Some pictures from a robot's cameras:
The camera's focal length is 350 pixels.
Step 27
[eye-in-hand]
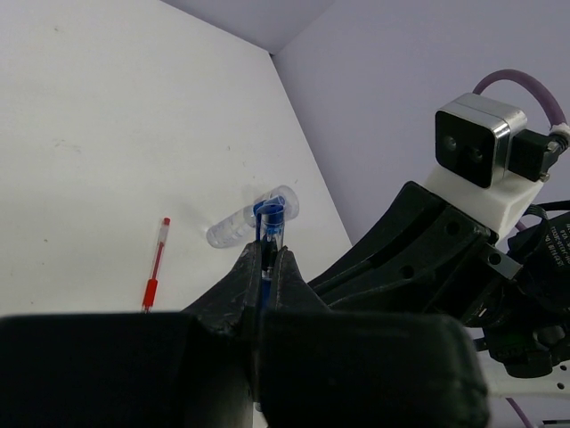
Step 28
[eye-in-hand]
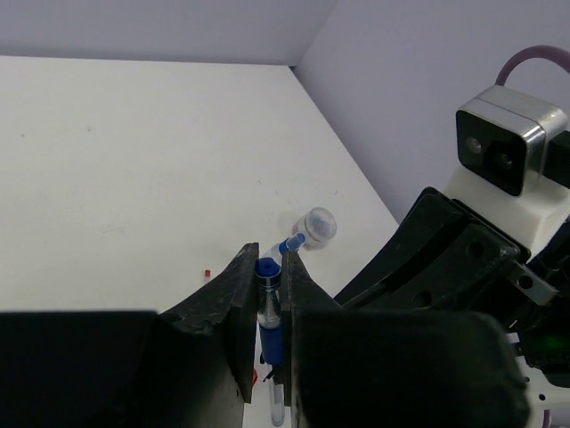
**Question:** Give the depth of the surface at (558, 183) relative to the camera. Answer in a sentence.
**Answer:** The depth at the surface at (558, 183) is 0.162 m.

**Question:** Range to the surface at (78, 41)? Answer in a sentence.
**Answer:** The depth of the surface at (78, 41) is 0.550 m.

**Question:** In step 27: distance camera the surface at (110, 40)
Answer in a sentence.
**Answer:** Judging by eye, the surface at (110, 40) is 0.488 m from the camera.

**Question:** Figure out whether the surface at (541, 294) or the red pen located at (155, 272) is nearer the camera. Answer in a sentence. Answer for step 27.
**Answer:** Between the red pen located at (155, 272) and the surface at (541, 294), the one closer to the camera is the surface at (541, 294).

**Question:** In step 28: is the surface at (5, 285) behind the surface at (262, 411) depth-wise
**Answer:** No.

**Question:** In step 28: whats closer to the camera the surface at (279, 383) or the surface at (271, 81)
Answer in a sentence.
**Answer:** The surface at (279, 383) and the surface at (271, 81) differ in depth, and the closer of them is the surface at (279, 383).

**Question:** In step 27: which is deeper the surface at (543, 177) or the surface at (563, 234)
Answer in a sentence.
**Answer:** Of the surface at (543, 177) and the surface at (563, 234), the one farther from the camera is the surface at (563, 234).

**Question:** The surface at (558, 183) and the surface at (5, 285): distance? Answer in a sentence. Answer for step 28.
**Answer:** The direct distance between the surface at (558, 183) and the surface at (5, 285) works out to 0.477 m.

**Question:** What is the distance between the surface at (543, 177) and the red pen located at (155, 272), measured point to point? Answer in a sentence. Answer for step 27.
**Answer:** Taking depth into account, the surface at (543, 177) and the red pen located at (155, 272) are 0.365 m apart.

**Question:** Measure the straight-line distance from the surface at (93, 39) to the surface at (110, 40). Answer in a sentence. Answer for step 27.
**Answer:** The real-world distance between the surface at (93, 39) and the surface at (110, 40) is approximately 0.027 m.

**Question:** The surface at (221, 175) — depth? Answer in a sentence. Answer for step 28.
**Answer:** The surface at (221, 175) appears at a camera distance of 0.591 m.

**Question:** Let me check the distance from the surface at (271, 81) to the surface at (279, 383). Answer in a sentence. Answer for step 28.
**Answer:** As the crow flies, the surface at (271, 81) to the surface at (279, 383) is 0.755 m.

